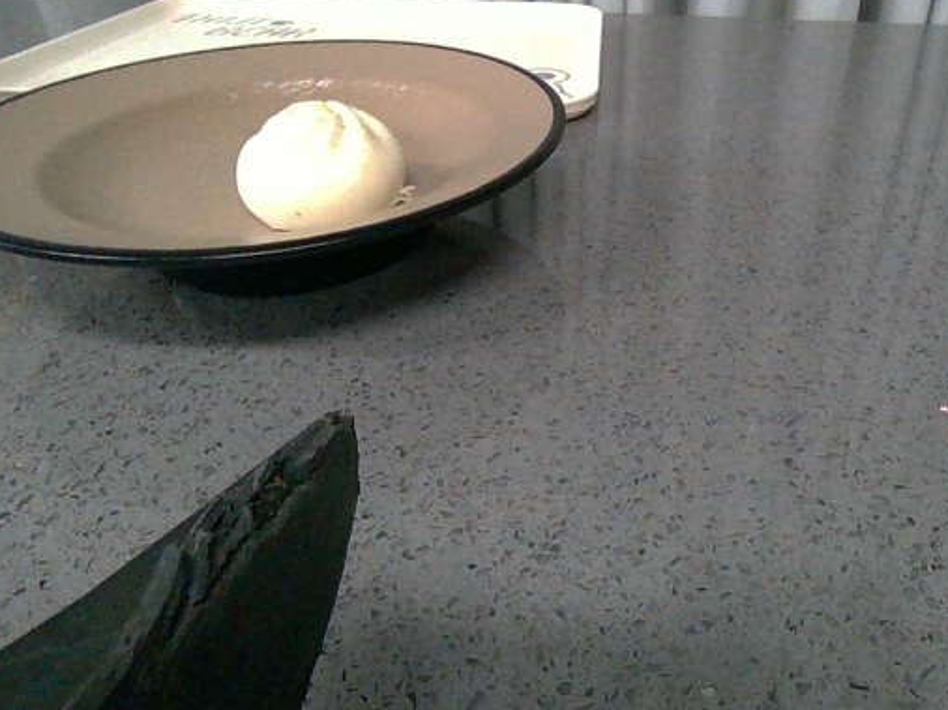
tcp to the plate at pixel (109, 165) along the approach axis, how far I'd say 199 mm.
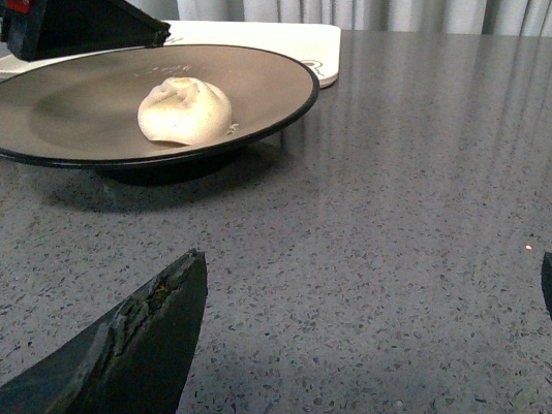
tcp to the plate at pixel (67, 112) along the approach axis, how far I'd say 201 mm.
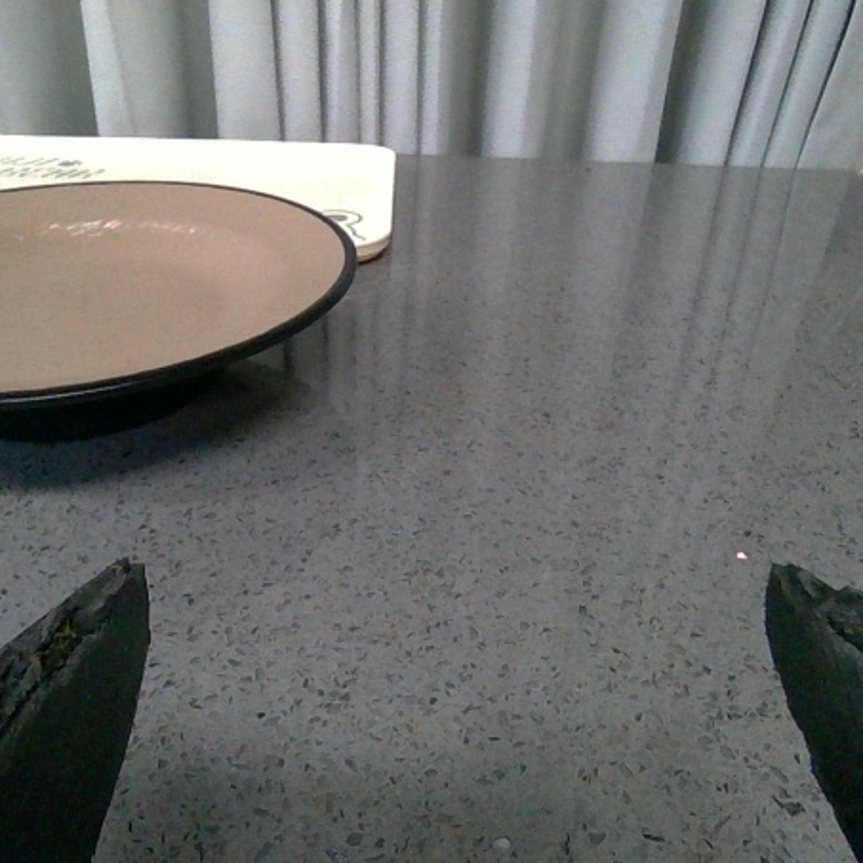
tcp to the plate at pixel (69, 292) along the approach axis, how far I'd say 245 mm.
